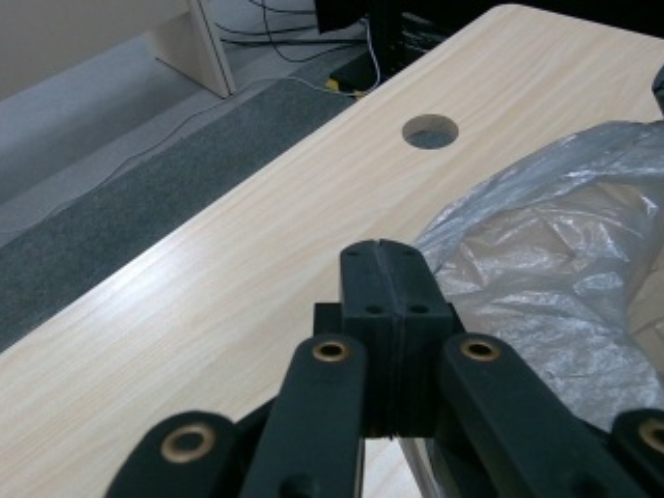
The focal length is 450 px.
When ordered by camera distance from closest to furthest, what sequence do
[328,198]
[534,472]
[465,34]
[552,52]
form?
[534,472], [328,198], [552,52], [465,34]

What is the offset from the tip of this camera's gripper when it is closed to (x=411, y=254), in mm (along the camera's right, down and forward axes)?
(8, -6, 1)

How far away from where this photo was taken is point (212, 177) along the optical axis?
140.5cm

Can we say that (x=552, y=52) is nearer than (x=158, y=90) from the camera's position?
Yes

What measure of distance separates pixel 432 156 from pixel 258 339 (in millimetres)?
210

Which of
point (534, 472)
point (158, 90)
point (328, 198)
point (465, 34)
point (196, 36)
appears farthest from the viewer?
point (158, 90)

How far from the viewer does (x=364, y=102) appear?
0.44 metres

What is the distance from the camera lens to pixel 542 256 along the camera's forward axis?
13.9 centimetres

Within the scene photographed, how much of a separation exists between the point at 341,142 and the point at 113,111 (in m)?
1.62

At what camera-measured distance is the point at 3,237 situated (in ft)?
4.43

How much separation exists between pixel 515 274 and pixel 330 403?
94 millimetres

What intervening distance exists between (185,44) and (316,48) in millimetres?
504

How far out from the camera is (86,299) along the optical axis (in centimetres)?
33.5

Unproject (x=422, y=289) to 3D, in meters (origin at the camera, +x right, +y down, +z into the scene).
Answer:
(0.018, 0.008, 0.089)

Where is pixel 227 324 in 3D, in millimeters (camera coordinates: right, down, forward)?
(-70, 51, 305)

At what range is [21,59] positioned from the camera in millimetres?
1207

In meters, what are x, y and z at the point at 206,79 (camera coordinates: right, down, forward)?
(-0.470, -0.634, 1.696)

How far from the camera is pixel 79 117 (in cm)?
172.9

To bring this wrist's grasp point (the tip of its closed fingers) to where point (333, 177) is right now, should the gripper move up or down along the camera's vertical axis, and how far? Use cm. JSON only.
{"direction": "up", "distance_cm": 6.8}

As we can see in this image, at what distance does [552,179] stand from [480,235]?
4.0cm

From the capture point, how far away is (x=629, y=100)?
1.286ft

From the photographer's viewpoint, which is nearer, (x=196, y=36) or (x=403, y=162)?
(x=403, y=162)

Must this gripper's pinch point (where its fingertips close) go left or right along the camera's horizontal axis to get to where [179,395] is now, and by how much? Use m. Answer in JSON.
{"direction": "left", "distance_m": 0.106}

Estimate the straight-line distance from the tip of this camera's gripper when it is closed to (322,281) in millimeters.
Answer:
205

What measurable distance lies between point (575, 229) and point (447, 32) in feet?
5.07

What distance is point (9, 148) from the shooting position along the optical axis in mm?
1653

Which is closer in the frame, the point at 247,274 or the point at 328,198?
the point at 247,274
